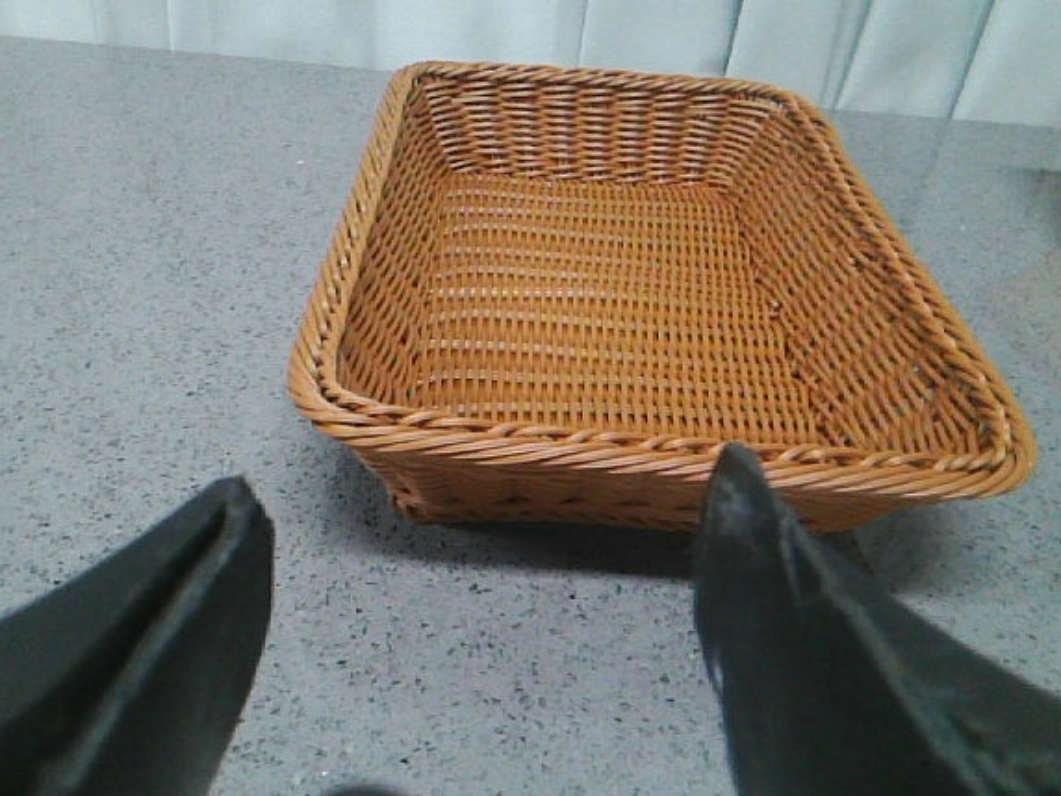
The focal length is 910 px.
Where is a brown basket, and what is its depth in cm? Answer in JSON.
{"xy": [600, 275], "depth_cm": 46.1}
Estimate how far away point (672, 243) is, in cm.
49.5
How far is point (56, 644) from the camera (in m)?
0.072
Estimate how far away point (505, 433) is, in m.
0.271
